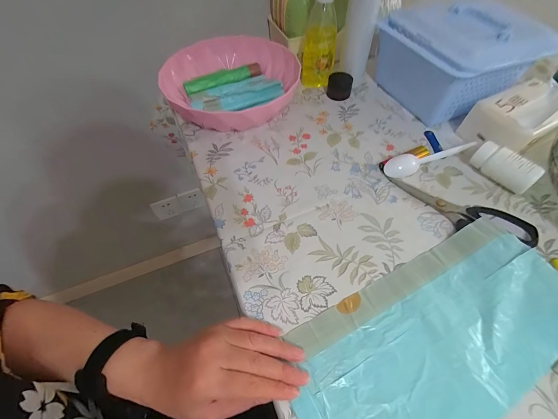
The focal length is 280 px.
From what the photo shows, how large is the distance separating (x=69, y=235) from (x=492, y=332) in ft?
3.338

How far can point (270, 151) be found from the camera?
17.42 inches

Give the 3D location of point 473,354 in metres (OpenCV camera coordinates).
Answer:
(0.188, 0.140, 0.267)

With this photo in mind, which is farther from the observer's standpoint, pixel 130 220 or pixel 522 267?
pixel 130 220

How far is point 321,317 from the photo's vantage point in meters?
0.293

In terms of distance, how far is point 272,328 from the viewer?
0.284 metres

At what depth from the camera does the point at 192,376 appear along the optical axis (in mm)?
243

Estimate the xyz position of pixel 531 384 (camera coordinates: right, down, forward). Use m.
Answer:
(0.234, 0.161, 0.255)

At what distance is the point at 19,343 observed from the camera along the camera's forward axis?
282 millimetres

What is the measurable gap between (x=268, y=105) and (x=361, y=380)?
0.369 meters

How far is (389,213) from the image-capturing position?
1.204 ft

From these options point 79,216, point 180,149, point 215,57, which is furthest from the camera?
point 79,216

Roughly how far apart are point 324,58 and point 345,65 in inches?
2.00

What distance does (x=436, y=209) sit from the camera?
1.213 feet

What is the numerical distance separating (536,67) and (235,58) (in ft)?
1.998

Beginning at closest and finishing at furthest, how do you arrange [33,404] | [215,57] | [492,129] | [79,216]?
[33,404]
[492,129]
[215,57]
[79,216]

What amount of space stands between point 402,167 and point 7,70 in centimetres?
79.6

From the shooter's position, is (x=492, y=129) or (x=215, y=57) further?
(x=215, y=57)

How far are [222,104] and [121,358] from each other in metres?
0.379

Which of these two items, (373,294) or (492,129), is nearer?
(373,294)

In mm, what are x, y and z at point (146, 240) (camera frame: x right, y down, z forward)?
(-461, 108, 964)

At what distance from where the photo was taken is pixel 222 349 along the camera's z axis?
0.839ft

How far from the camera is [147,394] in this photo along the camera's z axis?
0.875ft
